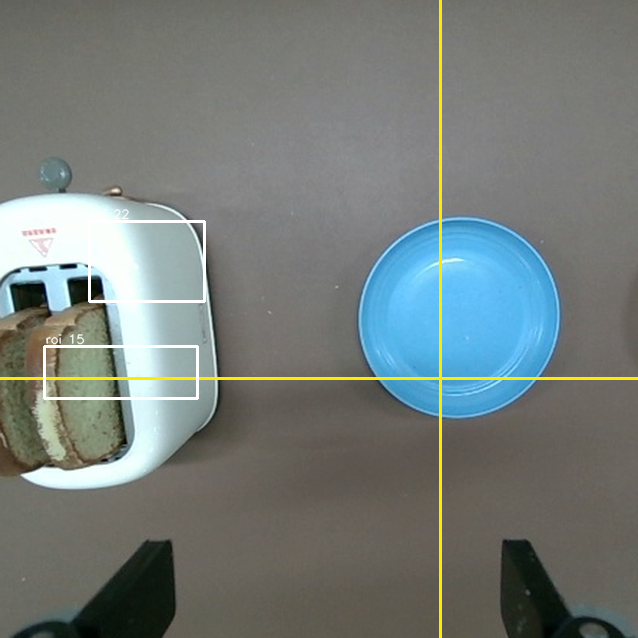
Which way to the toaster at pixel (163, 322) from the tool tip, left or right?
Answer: Left
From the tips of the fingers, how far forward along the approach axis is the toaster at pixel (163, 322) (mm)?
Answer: 269 mm
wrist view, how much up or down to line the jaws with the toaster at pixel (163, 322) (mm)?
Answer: Up: 54 mm
